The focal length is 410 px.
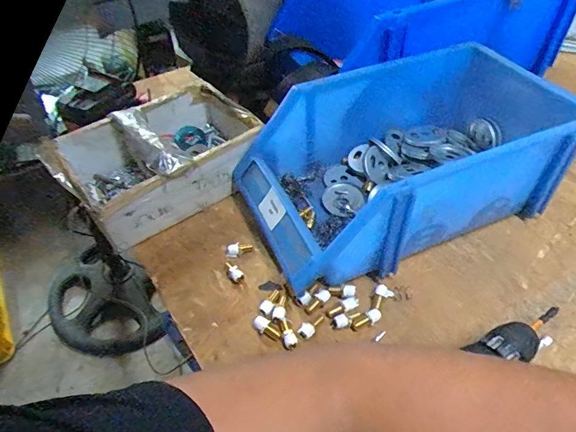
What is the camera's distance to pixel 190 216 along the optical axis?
1.634 feet

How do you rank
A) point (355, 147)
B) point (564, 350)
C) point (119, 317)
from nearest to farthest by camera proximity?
point (564, 350) < point (355, 147) < point (119, 317)

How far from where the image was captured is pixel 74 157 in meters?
0.51

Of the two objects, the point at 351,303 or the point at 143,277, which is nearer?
the point at 351,303

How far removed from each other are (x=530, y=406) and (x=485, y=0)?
0.51 m

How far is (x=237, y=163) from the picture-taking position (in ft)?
1.62

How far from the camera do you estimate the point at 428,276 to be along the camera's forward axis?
0.43 m

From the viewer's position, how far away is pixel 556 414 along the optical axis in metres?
0.22

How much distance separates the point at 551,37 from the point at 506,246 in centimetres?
39.2

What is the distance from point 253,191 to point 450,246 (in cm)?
23.1

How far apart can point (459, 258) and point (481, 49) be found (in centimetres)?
26.2

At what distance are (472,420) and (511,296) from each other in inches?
9.32

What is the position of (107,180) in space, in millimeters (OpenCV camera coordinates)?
(-235, -46, 537)

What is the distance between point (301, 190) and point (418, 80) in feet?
0.67

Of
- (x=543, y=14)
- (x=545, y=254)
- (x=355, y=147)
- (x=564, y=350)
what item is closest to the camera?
(x=564, y=350)

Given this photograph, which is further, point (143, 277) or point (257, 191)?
point (143, 277)

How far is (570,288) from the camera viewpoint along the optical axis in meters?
0.42

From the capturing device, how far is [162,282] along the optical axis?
0.44 m

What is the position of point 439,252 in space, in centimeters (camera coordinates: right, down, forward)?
(16.6, 4.0, 45.4)

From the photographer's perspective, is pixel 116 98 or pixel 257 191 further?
pixel 116 98

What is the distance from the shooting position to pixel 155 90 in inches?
27.29

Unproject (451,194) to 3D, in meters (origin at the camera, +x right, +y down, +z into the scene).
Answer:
(0.152, -0.020, 0.384)

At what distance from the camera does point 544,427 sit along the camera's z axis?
21.7cm
